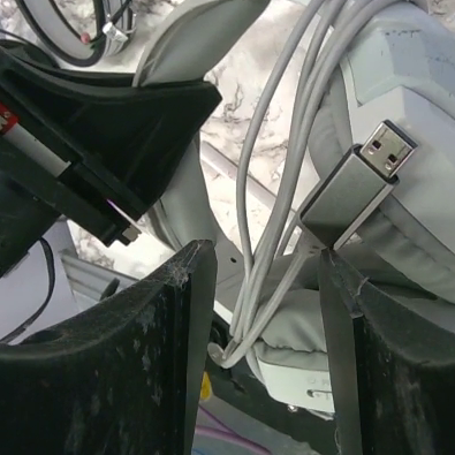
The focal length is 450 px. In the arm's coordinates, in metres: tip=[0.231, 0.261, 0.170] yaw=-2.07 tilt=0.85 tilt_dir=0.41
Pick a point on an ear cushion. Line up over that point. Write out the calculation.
Ear cushion: pixel (393, 233)
Going straight down, the gripper lands at: (451, 157)
Offset right in the picture ≈ 0.028 m, ignoring height (the point only appears left of the landing spot because of the viewpoint)
Offset up in the picture ≈ 0.006 m, ignoring height (the point only appears below the landing spot because of the viewpoint)
Picture right, in the arm's axes = (cos(yaw), sin(yaw)) = (cos(-2.07), sin(-2.07)) = (-0.479, -0.878)
Picture up, in the arm's axes = (-sin(yaw), cos(yaw)) = (0.878, -0.479)
Move = offset right · picture right + offset up · picture up = 0.028 · (-0.479, -0.878) + 0.006 · (0.878, -0.479) = (-0.008, -0.027) m
Target = tip + move = (0.231, 0.261) + (-0.008, -0.027) = (0.223, 0.234) m
Distance to move = √((-0.008)² + (-0.027)²) = 0.028 m
Lined up to begin with (within 0.02 m)? 0.028 ≥ 0.02, so no
